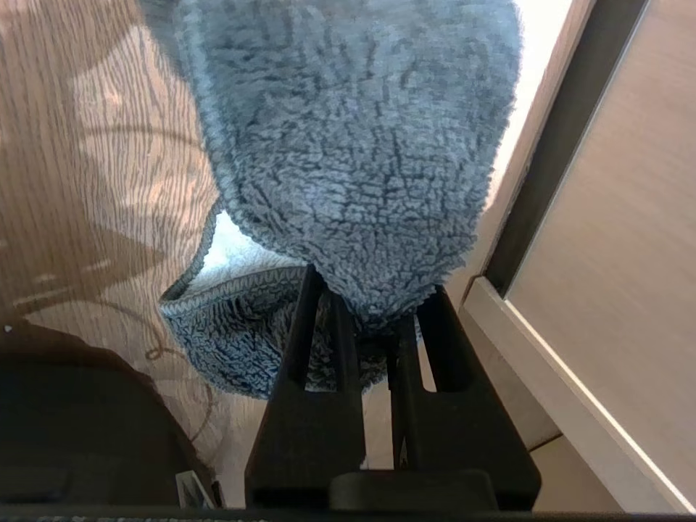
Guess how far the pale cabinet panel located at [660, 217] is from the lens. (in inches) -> 17.5 inches
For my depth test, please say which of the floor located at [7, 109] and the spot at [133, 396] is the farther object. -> The spot at [133, 396]
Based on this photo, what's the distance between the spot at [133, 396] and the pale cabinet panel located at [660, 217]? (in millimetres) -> 554 millimetres
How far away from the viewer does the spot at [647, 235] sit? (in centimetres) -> 45.7 centimetres
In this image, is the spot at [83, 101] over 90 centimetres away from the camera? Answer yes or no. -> No
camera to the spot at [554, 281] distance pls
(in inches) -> 22.4 inches
